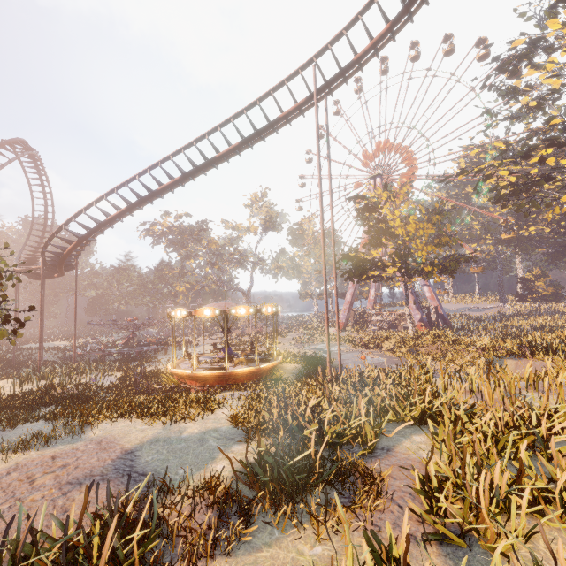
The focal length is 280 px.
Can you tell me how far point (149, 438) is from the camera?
845 centimetres

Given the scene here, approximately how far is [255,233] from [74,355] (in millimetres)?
55016

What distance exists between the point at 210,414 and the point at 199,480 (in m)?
4.02

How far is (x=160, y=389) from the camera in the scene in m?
18.9

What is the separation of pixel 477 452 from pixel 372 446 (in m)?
2.30

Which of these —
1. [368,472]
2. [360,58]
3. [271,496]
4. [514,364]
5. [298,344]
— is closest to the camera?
[271,496]

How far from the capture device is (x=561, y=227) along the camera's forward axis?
43.8 metres

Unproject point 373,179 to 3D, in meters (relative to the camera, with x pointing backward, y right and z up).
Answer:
(-49.81, 15.96, 18.29)

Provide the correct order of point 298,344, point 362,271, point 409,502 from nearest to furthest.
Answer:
point 409,502 < point 362,271 < point 298,344

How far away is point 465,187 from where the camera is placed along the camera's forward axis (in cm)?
6738

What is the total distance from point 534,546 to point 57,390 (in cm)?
2051

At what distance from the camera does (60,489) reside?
242 inches

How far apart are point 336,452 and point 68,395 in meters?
14.7

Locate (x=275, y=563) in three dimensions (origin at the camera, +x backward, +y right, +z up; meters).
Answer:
(-4.19, -0.11, -4.15)

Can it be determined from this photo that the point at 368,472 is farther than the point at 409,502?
Yes

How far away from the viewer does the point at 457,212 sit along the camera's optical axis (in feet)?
196

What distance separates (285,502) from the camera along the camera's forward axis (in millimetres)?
5469

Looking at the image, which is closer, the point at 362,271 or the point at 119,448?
the point at 119,448

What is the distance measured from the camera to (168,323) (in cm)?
7375

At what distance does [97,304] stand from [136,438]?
242ft

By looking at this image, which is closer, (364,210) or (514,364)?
(514,364)

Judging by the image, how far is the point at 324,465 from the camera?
250 inches

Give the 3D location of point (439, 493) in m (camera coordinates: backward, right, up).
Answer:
(-5.07, 2.81, -3.78)
